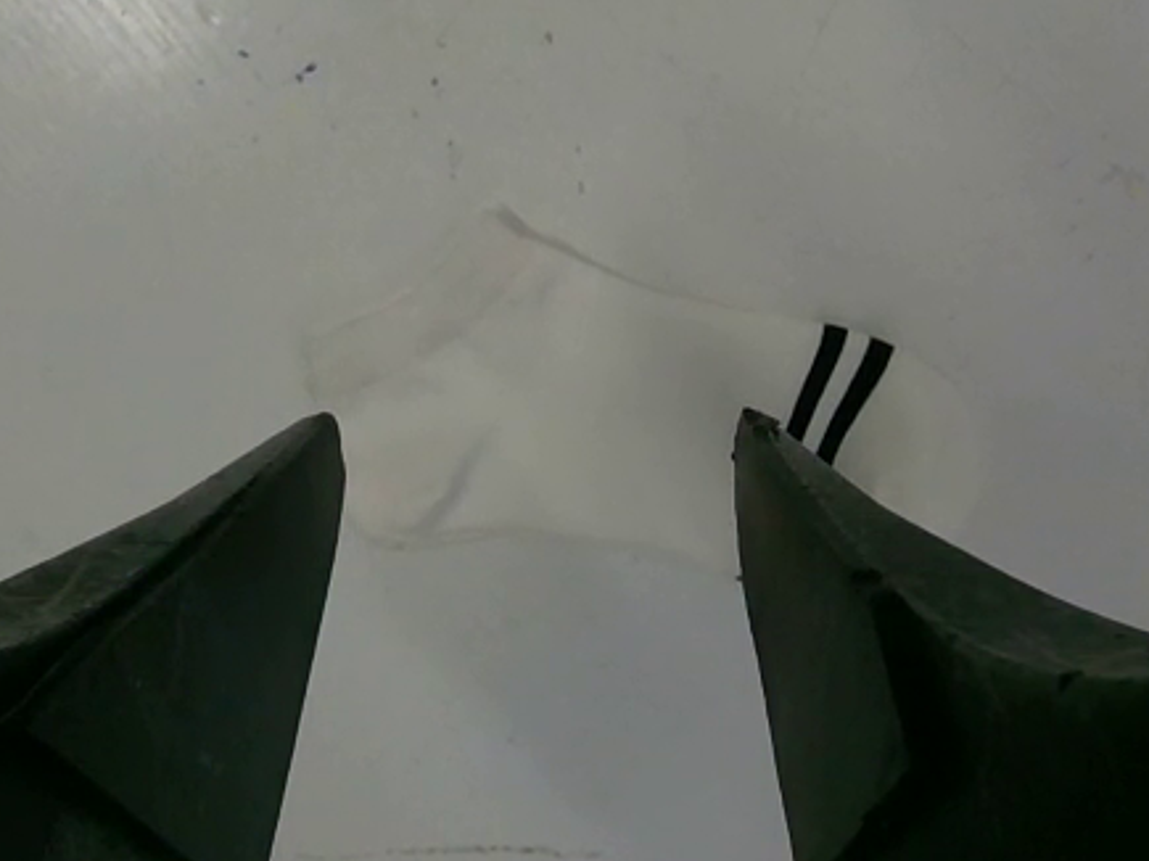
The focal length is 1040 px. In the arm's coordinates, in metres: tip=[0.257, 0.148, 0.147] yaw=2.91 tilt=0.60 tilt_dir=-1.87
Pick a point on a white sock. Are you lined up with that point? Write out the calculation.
White sock: at (529, 392)
Going straight down, the gripper lands at: (535, 242)
Offset right in the picture ≈ -0.002 m
Offset up in the picture ≈ -0.044 m
Picture right, in the arm's axes = (cos(yaw), sin(yaw)) = (cos(2.91), sin(2.91)) = (-0.973, 0.230)
Picture up, in the arm's axes = (-sin(yaw), cos(yaw)) = (-0.230, -0.973)
Move = offset right · picture right + offset up · picture up = -0.002 · (-0.973, 0.230) + (-0.044) · (-0.230, -0.973) = (0.012, 0.042) m
Goal = tip + move = (0.257, 0.148) + (0.012, 0.042) = (0.269, 0.190) m
Distance to move = √(0.012² + 0.042²) = 0.044 m
Lined up (within 0.02 m)? 0.044 ≥ 0.02, so no
